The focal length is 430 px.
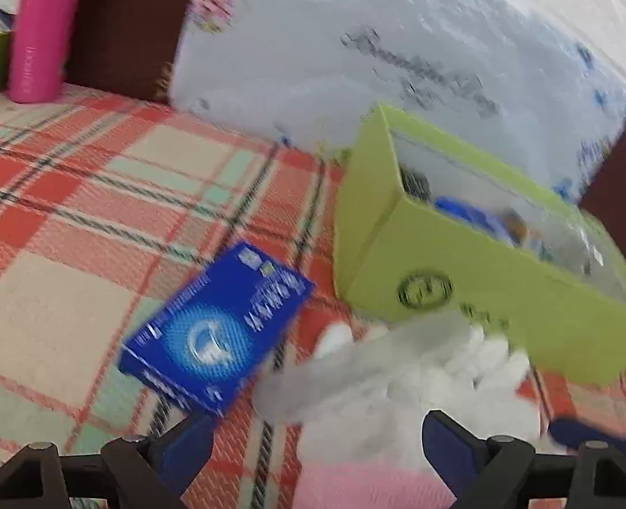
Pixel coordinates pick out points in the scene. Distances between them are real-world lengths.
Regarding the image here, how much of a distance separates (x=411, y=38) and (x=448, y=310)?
27.1cm

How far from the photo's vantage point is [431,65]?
0.391 meters

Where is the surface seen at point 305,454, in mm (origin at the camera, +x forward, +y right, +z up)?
(185, -4, -92)

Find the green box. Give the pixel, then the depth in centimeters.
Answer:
(491, 279), 25.0 centimeters

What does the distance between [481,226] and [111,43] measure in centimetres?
40.8

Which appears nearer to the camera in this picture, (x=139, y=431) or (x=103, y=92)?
(x=139, y=431)

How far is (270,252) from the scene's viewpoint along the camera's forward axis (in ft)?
0.939

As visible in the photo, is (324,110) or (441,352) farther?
(324,110)

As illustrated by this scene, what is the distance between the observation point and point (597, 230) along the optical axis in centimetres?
38.9

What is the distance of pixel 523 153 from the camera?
43.1cm

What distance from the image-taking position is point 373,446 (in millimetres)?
200

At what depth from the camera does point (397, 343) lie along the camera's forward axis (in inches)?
9.27

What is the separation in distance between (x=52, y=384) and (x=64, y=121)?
0.875 feet

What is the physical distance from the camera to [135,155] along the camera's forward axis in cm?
32.1

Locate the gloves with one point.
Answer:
[429, 418]

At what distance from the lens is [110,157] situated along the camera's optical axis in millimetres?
307

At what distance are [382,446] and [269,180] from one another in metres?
0.234

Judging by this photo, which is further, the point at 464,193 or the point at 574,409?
the point at 464,193

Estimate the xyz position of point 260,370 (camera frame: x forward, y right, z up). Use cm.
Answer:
(21.4, -2.7, -5.9)
